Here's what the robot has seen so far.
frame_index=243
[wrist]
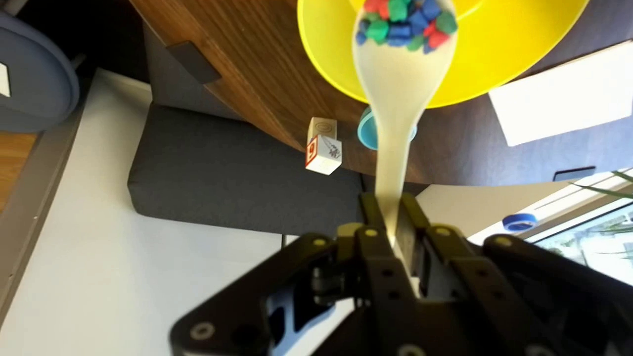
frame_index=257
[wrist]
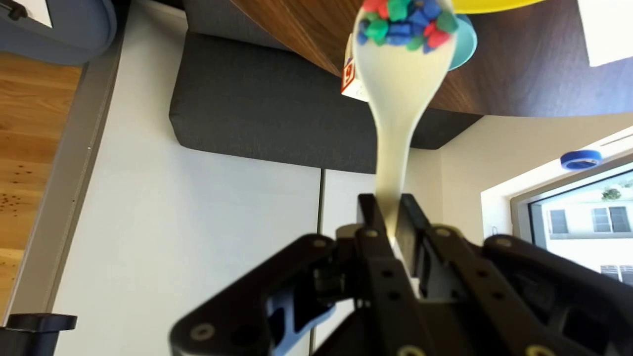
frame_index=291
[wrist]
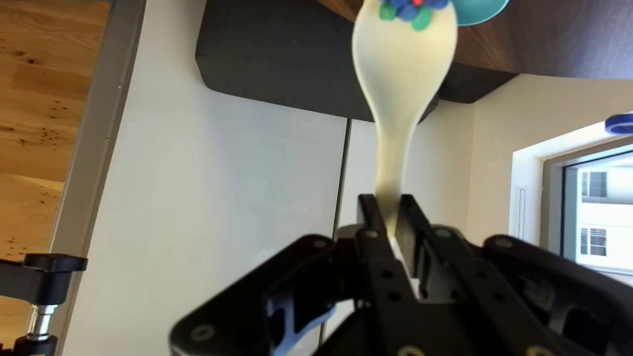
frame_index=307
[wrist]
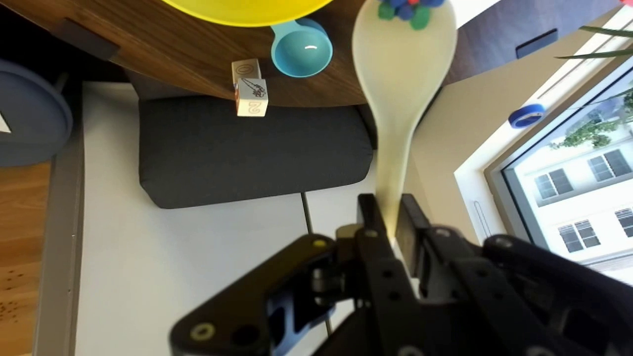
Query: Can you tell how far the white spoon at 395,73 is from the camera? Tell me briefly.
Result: It's about 0.15 m away.
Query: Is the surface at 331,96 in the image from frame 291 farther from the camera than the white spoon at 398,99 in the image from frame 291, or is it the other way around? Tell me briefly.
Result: Farther: the surface at 331,96 in the image from frame 291
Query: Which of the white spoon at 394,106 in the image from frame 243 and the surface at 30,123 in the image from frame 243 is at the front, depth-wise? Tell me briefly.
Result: That's the white spoon at 394,106 in the image from frame 243.
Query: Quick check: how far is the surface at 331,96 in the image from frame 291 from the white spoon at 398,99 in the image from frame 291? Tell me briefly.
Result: Straight line: 1.32 m.
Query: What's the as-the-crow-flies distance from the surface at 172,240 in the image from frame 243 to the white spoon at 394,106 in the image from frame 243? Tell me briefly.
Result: Approximately 1.58 m.
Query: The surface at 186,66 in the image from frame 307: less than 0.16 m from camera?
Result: nope
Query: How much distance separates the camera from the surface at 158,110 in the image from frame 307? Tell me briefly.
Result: The surface at 158,110 in the image from frame 307 sits about 1.47 m away.
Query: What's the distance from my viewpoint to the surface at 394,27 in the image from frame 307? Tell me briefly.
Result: Maybe 0.15 m.
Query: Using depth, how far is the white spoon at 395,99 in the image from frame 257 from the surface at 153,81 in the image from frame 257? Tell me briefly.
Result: They're about 1.78 m apart.
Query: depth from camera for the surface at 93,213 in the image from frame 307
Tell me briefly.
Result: The camera is 1.62 m from the surface at 93,213 in the image from frame 307.
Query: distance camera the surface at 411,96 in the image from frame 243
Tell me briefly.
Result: It's roughly 0.15 m from the lens.
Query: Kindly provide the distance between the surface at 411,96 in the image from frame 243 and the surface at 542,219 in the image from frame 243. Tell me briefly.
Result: Roughly 1.24 m in a straight line.
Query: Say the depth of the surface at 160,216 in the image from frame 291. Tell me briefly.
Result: Depth: 1.51 m.
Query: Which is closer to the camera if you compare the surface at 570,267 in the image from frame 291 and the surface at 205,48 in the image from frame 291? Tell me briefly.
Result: The surface at 570,267 in the image from frame 291 is closer.
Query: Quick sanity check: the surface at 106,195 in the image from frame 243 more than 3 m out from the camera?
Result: nope
